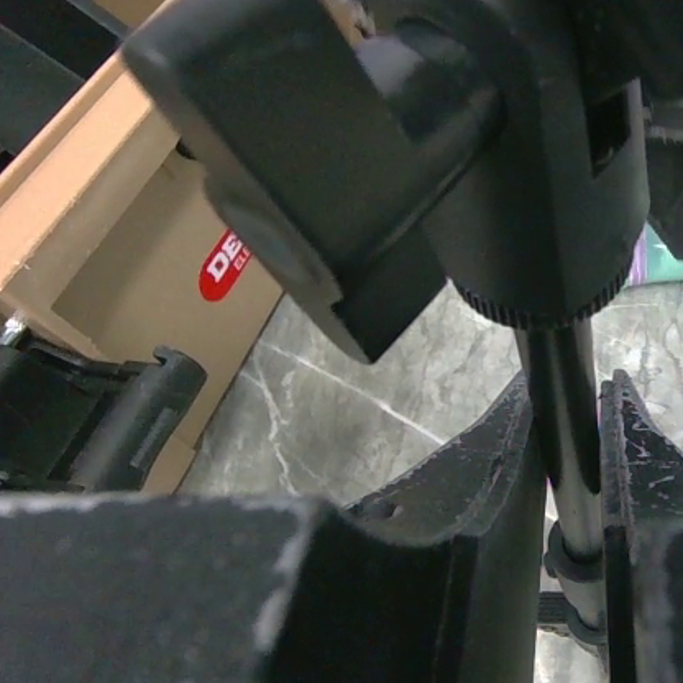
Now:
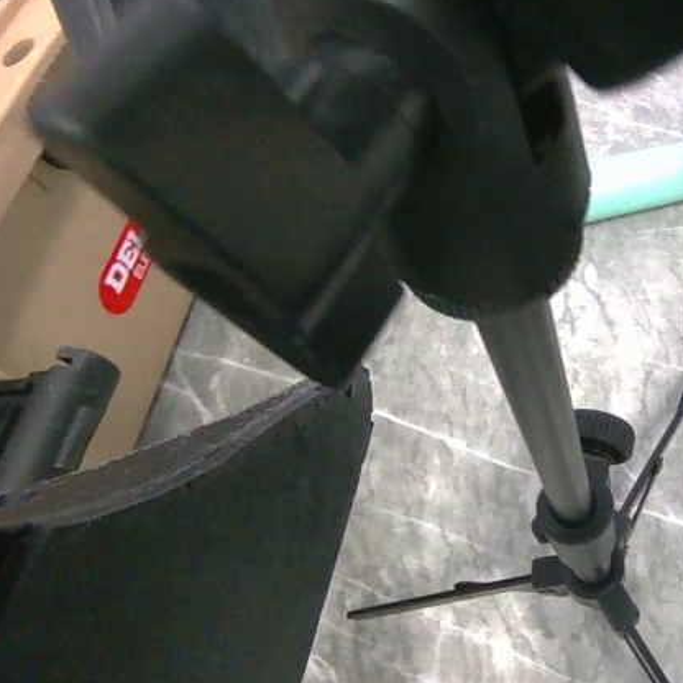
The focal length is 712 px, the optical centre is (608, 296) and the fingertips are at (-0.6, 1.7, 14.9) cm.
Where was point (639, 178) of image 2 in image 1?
out of view
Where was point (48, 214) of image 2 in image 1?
[169, 201]
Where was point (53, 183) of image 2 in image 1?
[179, 172]
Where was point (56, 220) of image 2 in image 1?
[175, 208]
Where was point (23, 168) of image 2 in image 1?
[158, 158]
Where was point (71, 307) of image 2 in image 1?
[172, 292]
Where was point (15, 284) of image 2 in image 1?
[127, 266]
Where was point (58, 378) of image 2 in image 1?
[150, 377]
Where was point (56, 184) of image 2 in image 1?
[182, 173]
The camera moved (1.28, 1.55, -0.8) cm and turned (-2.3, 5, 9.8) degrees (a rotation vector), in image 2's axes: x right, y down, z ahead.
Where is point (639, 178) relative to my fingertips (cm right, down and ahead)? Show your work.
Match in image 1: out of view, so can't triangulate
Estimated depth ~ 39.6 cm
Right of the camera = (x - centre x) * depth / focal length = (639 - 608) * 39.6 / 712 = 1.7 cm
Down from the camera = (y - centre y) * depth / focal length = (178 - 296) * 39.6 / 712 = -6.6 cm
Offset = (right, down, depth) - fingertips = (1.7, -6.6, 39.6) - (-0.6, 1.7, 14.9) = (2.3, -8.3, 24.7) cm
Between the fingers? no
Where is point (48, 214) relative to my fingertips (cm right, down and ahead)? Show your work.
Match in image 1: (169, 201)
Lens distortion: small
Corrected for the turn = (169, 201) rotated by (2.3, -5, -9.8) degrees = (63, 252)
Shift in y = 252 - 214 = 38 px
Pixels from centre = 252 - 296 = -44 px
Depth = (focal length * move down - pixels from centre * move ahead) / shift = (712 * 1.55 - (-44) * (-0.8)) / 38 = (1103.6 - 35.2) / 38 = 1068.4 / 38 = 28.1 cm
Right of the camera ~ -22.5 cm
Down from the camera ~ -3.3 cm
Offset = (right, down, depth) - fingertips = (-22.5, -3.3, 28.1) - (-0.6, 1.7, 14.9) = (-21.9, -5.0, 13.2) cm
Between the fingers? no
